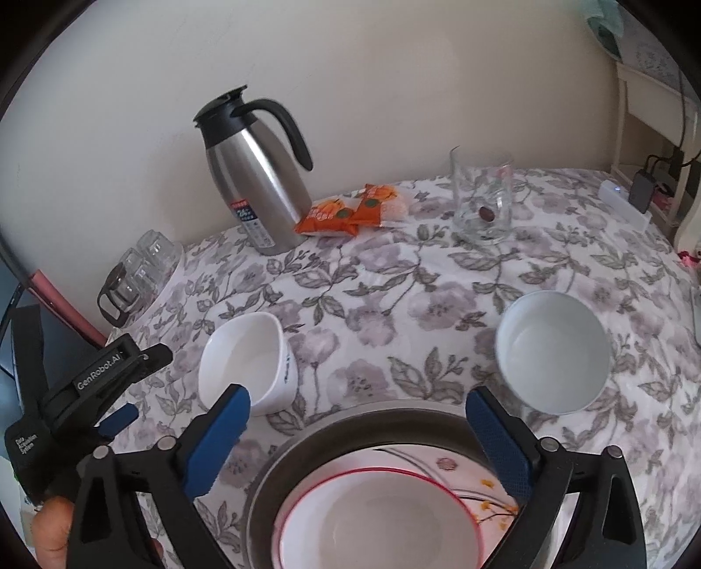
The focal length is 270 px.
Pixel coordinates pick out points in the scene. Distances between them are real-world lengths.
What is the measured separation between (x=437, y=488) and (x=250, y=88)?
567 millimetres

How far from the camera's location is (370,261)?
348 mm

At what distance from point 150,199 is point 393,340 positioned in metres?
0.654

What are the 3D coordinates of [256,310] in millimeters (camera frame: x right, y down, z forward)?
(-140, 2, 365)

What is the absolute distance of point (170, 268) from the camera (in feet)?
1.678

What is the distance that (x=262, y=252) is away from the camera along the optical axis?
1.429ft

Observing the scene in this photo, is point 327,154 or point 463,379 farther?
point 327,154

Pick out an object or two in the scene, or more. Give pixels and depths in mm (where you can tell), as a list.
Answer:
- red-rimmed bowl [394, 521]
- flower-print plate [455, 468]: 153 mm
- basin [306, 442]: 180 mm

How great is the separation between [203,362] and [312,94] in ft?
1.448

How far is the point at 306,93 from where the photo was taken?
344 mm

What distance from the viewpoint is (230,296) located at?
0.405m

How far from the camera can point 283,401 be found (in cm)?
25.0

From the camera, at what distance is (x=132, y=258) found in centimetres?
47.7

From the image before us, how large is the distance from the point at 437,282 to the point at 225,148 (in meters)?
0.335

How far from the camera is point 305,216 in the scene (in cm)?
40.8

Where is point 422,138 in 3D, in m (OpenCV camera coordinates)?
(0.120, -0.309, 0.406)

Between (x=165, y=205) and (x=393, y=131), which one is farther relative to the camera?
(x=165, y=205)

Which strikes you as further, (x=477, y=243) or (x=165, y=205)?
(x=165, y=205)
